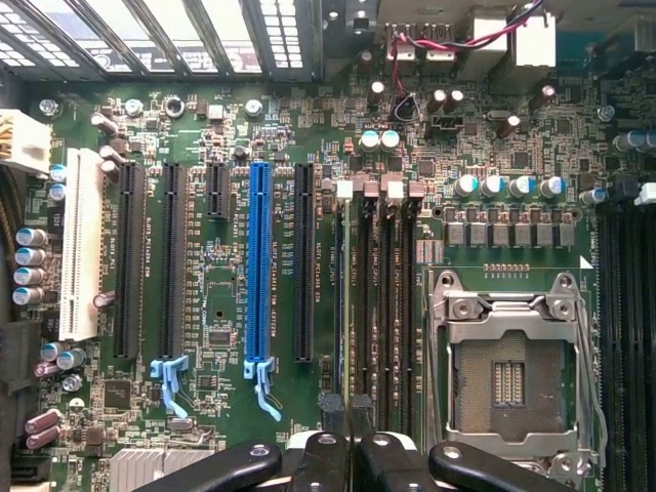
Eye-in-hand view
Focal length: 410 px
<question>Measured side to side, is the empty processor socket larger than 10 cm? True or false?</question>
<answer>false</answer>
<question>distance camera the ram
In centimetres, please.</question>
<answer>about 18.2 cm</answer>
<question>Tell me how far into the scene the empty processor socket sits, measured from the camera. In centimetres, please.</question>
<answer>about 18.6 cm</answer>
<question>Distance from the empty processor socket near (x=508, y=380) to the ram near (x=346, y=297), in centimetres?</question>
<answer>about 8.5 cm</answer>
